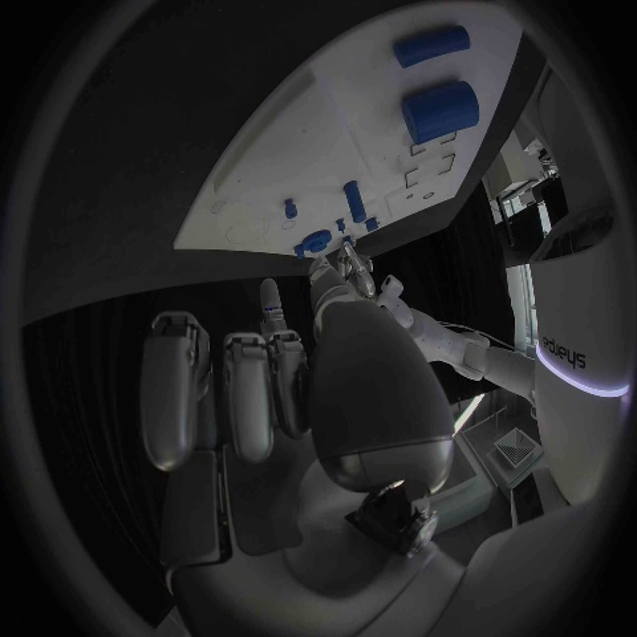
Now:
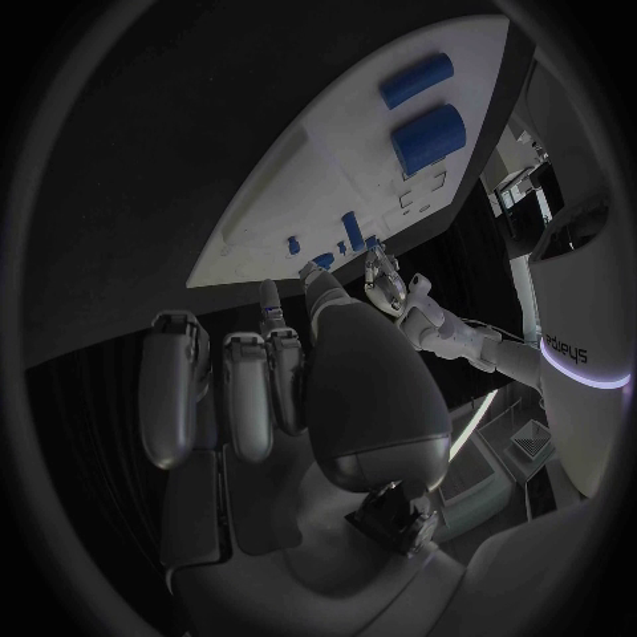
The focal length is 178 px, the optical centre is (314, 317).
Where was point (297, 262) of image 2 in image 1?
[294, 234]
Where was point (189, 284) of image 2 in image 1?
[176, 245]
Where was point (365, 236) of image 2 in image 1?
[367, 216]
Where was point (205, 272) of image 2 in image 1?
[193, 232]
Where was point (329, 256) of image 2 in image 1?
[326, 234]
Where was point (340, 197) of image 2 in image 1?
[344, 159]
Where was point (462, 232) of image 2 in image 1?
[461, 234]
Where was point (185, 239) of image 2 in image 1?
[174, 189]
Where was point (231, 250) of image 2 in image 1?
[223, 208]
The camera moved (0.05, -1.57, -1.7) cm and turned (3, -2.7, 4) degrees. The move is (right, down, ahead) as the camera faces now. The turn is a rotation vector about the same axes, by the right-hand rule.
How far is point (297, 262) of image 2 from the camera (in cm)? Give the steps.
Match in image 1: (294, 234)
Lens distortion: too large to triangulate
Estimated depth ≈ 32.5 cm
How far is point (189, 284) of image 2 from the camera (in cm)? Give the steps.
Match in image 1: (176, 245)
Lens distortion: too large to triangulate
Estimated depth ≈ 20.9 cm
